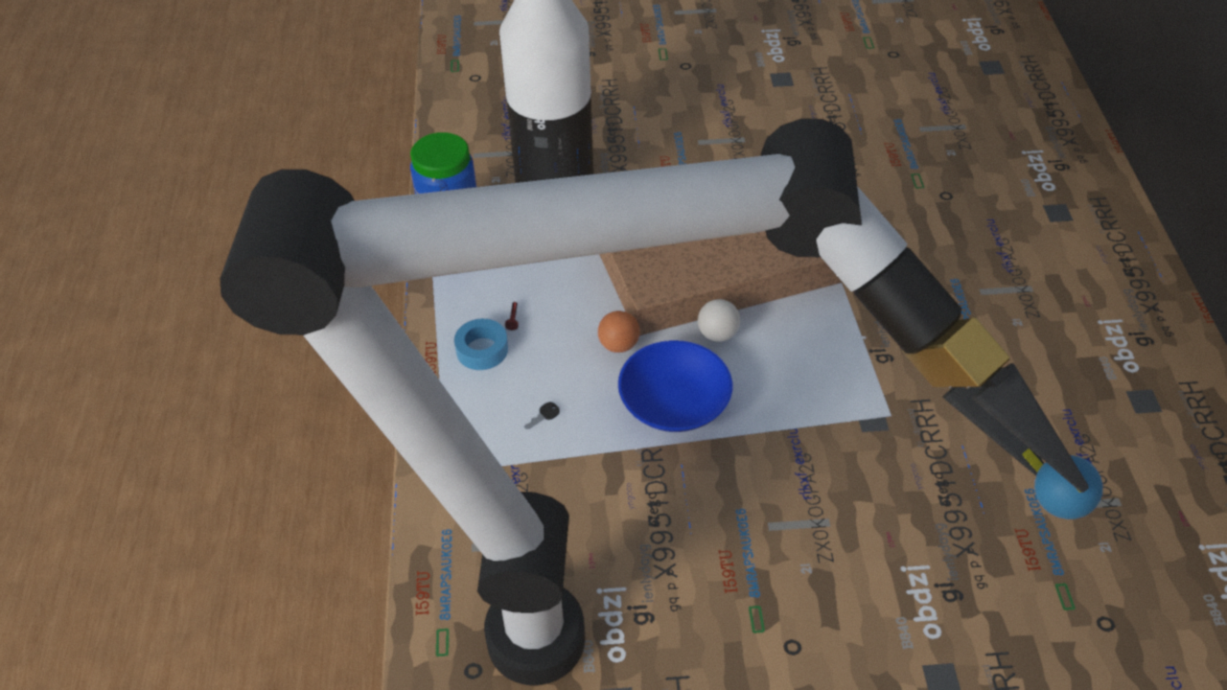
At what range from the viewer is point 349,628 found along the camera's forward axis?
6.526ft

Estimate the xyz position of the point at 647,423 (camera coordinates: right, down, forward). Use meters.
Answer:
(0.032, 0.073, 1.123)

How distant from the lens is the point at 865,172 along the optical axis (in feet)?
4.556

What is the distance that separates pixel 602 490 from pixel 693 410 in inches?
4.91

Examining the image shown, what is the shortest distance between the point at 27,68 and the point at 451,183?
2275 mm

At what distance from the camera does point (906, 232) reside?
4.344 feet

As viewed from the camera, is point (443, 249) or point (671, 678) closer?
point (443, 249)

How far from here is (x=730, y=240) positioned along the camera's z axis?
1.261m

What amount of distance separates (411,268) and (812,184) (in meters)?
0.258

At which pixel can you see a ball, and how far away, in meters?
(1066, 494), 0.781 meters

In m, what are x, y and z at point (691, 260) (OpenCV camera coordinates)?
(0.081, -0.088, 1.243)

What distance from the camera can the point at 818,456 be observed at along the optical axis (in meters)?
1.130

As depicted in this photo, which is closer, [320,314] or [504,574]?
[320,314]

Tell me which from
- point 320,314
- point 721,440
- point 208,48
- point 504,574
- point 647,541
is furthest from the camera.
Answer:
point 208,48

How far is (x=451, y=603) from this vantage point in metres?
1.036

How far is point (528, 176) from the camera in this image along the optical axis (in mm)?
1284

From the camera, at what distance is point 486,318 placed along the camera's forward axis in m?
1.224

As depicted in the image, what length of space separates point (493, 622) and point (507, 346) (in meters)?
0.323
